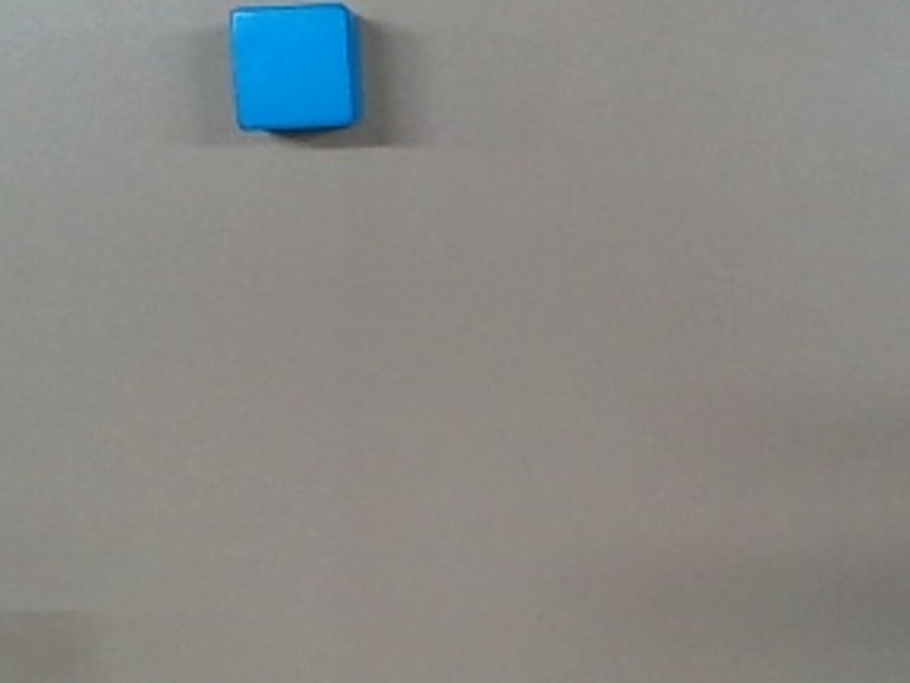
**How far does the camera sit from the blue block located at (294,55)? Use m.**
Approx. 0.505 m.

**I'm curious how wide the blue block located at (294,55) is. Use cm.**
Approx. 5.1 cm.

